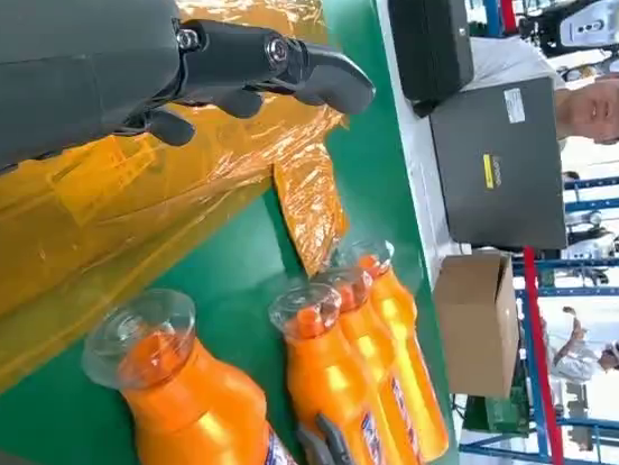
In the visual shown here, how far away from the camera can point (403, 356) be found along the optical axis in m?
0.508

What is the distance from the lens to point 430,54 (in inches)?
33.25

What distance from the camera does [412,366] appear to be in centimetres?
52.3

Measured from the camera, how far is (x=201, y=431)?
24.0 centimetres

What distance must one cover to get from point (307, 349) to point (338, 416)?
2.15 inches

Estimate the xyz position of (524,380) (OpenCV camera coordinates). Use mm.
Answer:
(1178, 816, 2745)

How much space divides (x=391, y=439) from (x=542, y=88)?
69.9cm

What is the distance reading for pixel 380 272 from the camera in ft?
1.690

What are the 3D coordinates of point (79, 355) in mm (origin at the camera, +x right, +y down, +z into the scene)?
(-116, 62, 231)

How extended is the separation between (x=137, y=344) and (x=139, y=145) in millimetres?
116

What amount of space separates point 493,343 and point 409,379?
1.380 ft

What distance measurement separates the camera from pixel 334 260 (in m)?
0.514

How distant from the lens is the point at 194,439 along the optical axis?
23.9 centimetres

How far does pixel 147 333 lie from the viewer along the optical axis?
230 millimetres

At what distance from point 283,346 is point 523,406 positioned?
2.741m

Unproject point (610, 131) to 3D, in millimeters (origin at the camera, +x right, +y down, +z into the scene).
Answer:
(709, -238, 1194)

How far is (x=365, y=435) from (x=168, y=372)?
0.719 feet

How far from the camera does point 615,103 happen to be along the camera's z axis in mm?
1161
